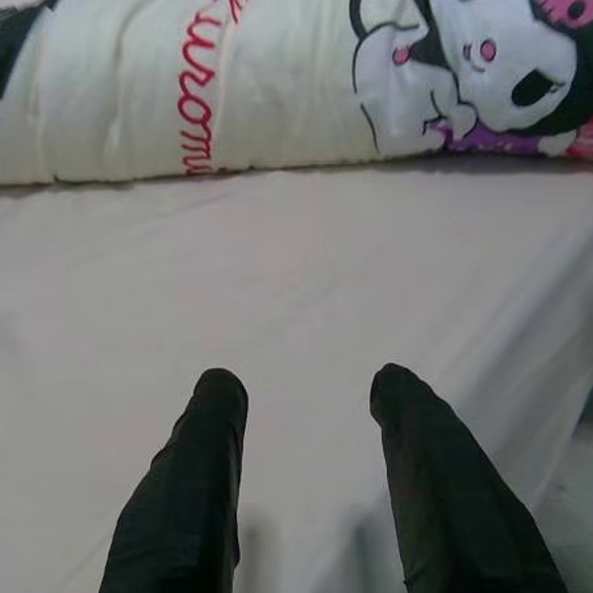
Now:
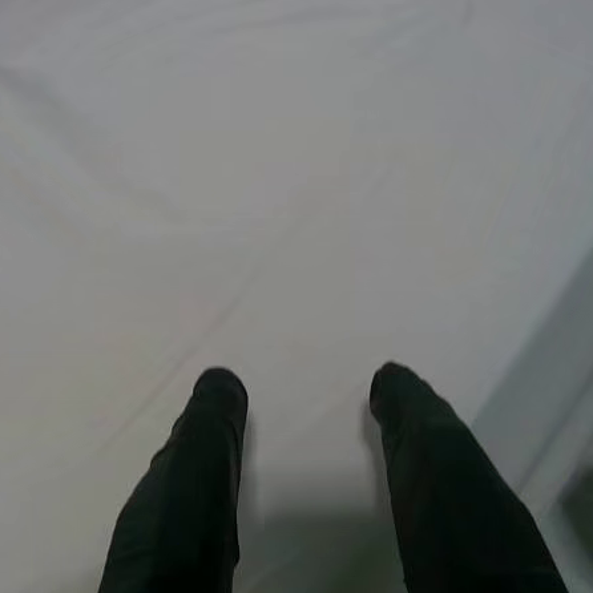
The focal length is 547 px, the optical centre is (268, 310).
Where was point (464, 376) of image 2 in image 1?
[281, 576]
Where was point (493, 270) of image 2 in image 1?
[317, 483]
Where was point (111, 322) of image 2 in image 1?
[14, 516]
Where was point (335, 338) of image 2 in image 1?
hidden
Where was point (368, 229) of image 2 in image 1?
hidden
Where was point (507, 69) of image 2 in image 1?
[354, 310]
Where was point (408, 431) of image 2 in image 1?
on the gripper
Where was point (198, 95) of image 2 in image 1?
[120, 315]
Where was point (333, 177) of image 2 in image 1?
hidden
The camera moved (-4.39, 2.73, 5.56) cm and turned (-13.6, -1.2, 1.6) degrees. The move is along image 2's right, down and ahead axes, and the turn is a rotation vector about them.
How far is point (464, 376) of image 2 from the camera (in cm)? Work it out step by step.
Same point in image 1: (281, 576)
Lens distortion: small
Corrected for the turn = (281, 576) rotated by (13.6, 1.2, -1.6) degrees = (296, 429)
Disparity in x = 296 − 464 = -168 px
Pixels from centre = 296 − 268 = 28 px
Depth = (focal length × move right − pixels from centre × move ahead) / disparity = (547 × (-4.39) − 28 × 5.56) / (-168) = (-2401.33 − 155.68) / (-168) = -2557.01 / (-168) = 15.2 cm
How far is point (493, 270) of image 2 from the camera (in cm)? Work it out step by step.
Same point in image 1: (317, 483)
Lens distortion: small
Corrected for the turn = (317, 483) rotated by (13.6, 1.2, -1.6) degrees = (329, 346)
Disparity in x = 329 − 493 = -164 px
Pixels from centre = 329 − 268 = 61 px
Depth = (focal length × move right − pixels from centre × move ahead) / disparity = (547 × (-4.39) − 61 × 5.56) / (-164) = (-2401.33 − 339.16) / (-164) = -2740.49 / (-164) = 16.7 cm
